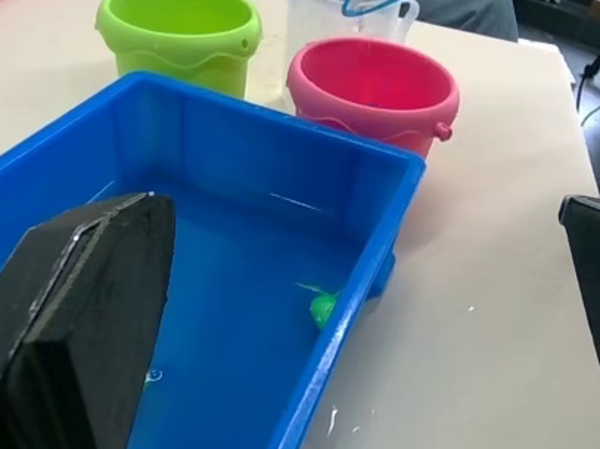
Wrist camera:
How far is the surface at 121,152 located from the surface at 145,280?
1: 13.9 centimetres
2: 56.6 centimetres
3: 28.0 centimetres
3
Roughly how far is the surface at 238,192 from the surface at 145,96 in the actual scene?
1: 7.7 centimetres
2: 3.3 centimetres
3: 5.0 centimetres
1
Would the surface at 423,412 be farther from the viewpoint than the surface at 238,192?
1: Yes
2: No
2
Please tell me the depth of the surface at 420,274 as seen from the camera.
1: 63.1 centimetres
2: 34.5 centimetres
2
